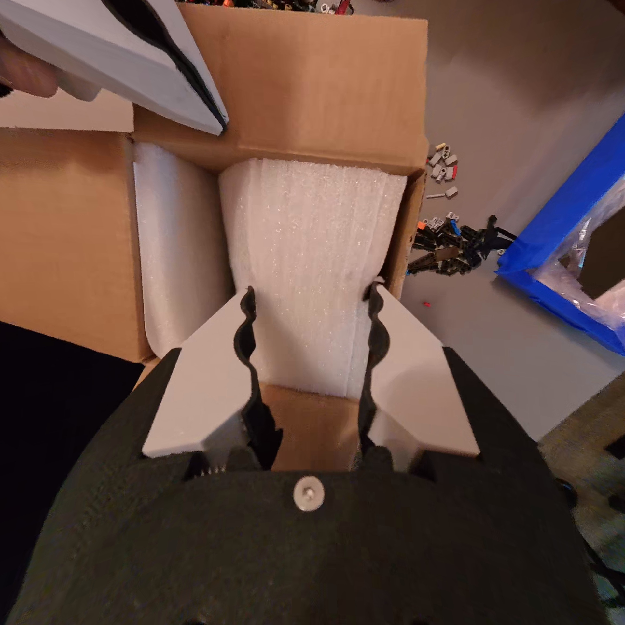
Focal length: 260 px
Question: distance from camera to the surface at <398, 133>?
1) 38.4 cm 2) 11.1 cm 3) 20.6 cm
Answer: 2

Question: Could you figure out which of the surface at <401, 0> and the surface at <317, 266> is farther away?
1) the surface at <317, 266> 2) the surface at <401, 0>
Answer: 2

Question: The surface at <107, 424> further away than the surface at <206, 252>?
1) Yes 2) No
Answer: 2

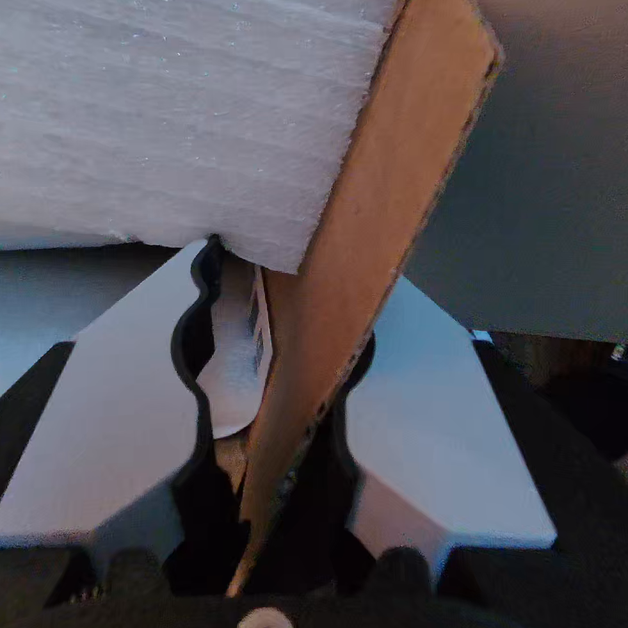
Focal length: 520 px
Question: distance from camera to the surface at <177, 311>?
1) 20.8 cm 2) 9.8 cm
Answer: 2

Question: Could you figure out which of the surface at <506, 219> and the surface at <293, 68> is farther away?
1) the surface at <293, 68> 2) the surface at <506, 219>
Answer: 2

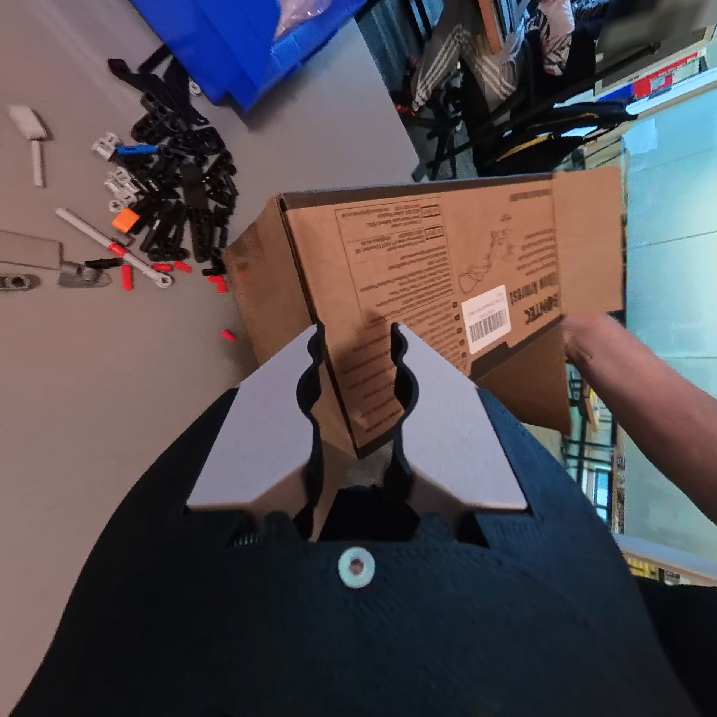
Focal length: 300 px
Question: distance from camera to the surface at <72, 254>?
1) 17.6 cm 2) 36.5 cm
Answer: 1

Question: Could you figure out which of the surface at <523, 79> and the surface at <701, 293> is farther away?
1) the surface at <523, 79> 2) the surface at <701, 293>
Answer: 2

